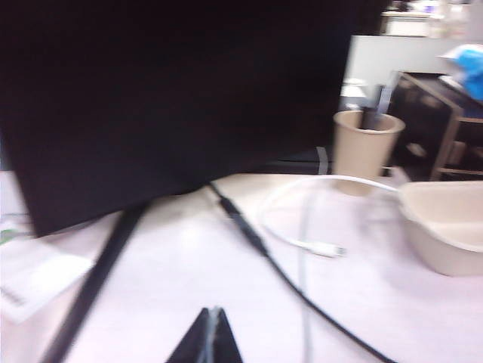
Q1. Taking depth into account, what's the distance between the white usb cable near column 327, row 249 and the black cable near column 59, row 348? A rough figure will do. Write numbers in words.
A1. Twenty-four centimetres

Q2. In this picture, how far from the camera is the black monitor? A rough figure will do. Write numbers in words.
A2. Twenty-eight centimetres

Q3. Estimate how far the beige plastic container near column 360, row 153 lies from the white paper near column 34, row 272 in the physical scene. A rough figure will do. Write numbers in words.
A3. Thirty-six centimetres

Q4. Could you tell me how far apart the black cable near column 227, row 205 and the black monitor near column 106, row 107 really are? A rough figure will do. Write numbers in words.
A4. Sixteen centimetres

